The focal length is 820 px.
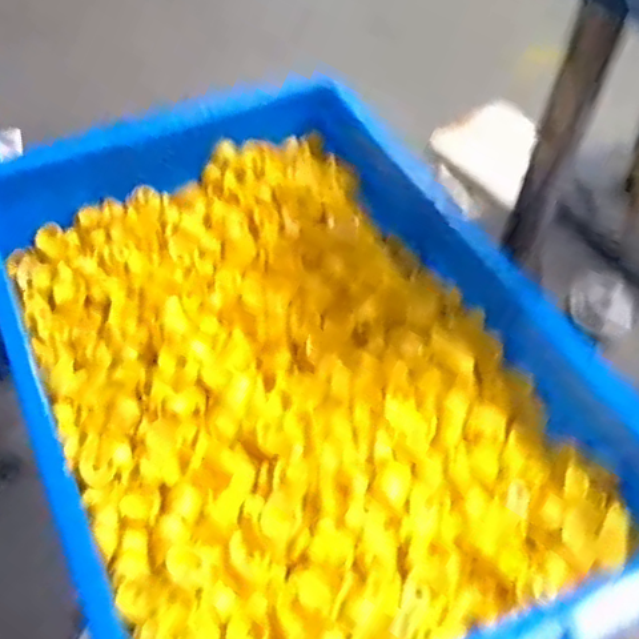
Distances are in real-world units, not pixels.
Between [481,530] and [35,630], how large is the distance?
0.854m

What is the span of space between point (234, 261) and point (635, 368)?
307mm

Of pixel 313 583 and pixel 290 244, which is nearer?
pixel 313 583

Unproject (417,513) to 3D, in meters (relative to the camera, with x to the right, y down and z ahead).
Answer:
(0.058, 0.121, 0.546)

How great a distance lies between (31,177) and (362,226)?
11.16 inches

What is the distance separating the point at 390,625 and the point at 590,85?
1.187 feet

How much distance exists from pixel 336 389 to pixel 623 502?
0.191m

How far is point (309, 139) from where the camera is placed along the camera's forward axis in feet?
2.476

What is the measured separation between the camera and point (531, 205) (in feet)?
2.133

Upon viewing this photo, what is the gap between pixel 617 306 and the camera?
637 mm

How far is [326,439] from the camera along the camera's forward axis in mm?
582

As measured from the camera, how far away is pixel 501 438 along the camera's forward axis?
1.925 feet

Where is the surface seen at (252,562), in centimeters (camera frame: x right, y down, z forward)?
(-4.5, 15.3, 53.1)

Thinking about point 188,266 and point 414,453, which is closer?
point 414,453

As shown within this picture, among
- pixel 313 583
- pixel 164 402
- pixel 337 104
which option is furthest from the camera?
pixel 337 104

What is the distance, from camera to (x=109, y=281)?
647 millimetres

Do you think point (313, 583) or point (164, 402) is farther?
point (164, 402)

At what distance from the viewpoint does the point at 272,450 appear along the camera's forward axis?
0.577 m

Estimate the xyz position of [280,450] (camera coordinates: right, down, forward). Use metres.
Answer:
(-0.029, 0.089, 0.577)

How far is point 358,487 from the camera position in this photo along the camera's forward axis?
56.1cm

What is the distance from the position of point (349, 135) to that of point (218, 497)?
35.6 centimetres

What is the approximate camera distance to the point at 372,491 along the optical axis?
558 mm

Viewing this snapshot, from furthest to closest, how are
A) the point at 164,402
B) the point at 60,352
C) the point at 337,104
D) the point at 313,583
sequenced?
the point at 337,104, the point at 60,352, the point at 164,402, the point at 313,583
